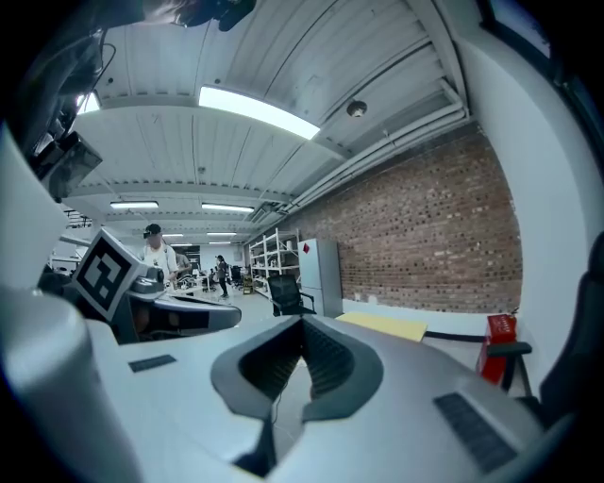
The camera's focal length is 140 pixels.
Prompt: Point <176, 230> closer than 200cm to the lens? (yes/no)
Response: No

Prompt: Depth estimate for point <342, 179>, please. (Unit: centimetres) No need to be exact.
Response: 229cm

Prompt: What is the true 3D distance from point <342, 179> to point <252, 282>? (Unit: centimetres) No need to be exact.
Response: 460cm

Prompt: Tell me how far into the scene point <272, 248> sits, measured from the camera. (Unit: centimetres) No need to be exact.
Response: 459cm

